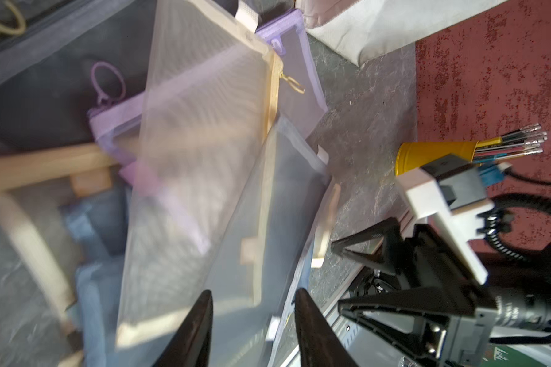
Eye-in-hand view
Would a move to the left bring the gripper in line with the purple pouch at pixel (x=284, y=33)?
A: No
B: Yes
A
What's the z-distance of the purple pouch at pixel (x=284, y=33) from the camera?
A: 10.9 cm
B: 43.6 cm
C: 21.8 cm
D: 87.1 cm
C
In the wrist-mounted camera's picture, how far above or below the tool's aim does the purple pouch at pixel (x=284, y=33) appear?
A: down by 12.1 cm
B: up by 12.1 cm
B
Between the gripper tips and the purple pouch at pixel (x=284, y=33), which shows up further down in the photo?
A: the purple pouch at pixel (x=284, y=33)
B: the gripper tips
B
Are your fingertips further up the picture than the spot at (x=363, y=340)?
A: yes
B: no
A
